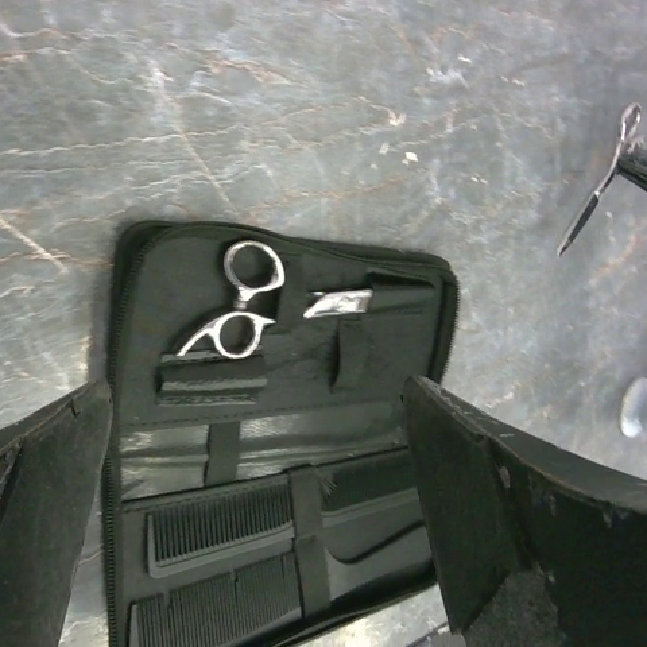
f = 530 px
how far do I still have to push forward to be even with the black case near <264, 518>
(Unit: millimeters) Return JSON.
Answer: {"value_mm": 16}
Current distance from fingertips to the scissors near <349, 302>? (Unit: millimeters) Return JSON.
Answer: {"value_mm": 146}
How far across, left or right, is the black case near <264, 518> from the jaws? (Unit: millimeters) Return JSON. Positive means right.
Answer: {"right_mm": 3}
